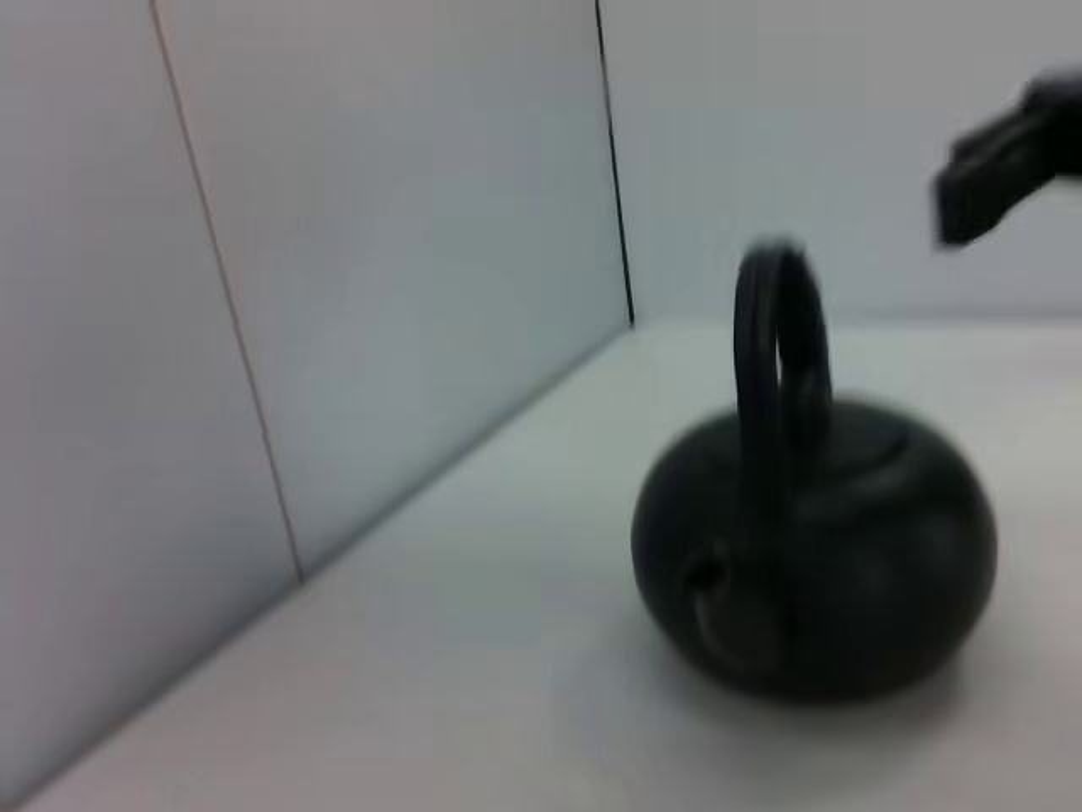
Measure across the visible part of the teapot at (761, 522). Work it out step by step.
Real span ≈ 11.6 cm
Opposite edges: (650, 609), (902, 413)
Span in the image = √((902 - 650)² + (609 - 413)²) = 319 px
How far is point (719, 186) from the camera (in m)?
0.780
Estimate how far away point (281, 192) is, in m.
0.512
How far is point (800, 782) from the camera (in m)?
0.348
